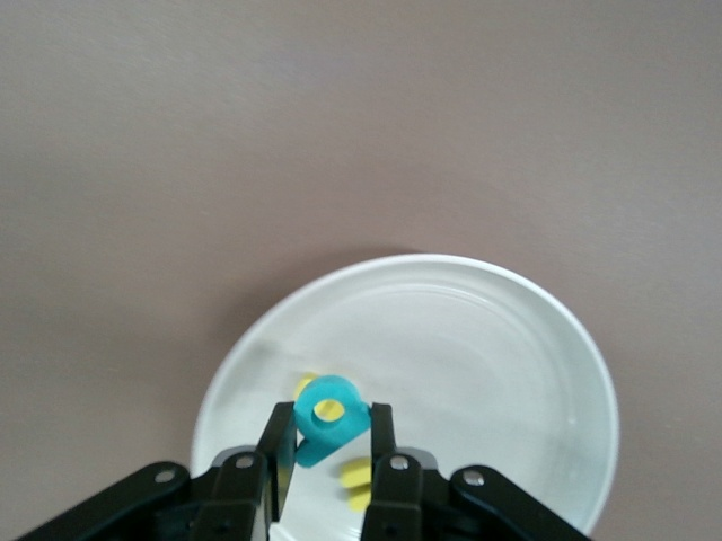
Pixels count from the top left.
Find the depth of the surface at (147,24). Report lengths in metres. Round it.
Approx. 0.18 metres.
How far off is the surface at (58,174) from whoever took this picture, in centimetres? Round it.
Approx. 19 centimetres.
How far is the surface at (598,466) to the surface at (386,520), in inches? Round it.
Approx. 7 inches.
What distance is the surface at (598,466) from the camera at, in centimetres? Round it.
Approx. 21 centimetres.
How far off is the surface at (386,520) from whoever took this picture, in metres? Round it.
Approx. 0.09 metres.
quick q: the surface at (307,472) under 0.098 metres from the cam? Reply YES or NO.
NO.
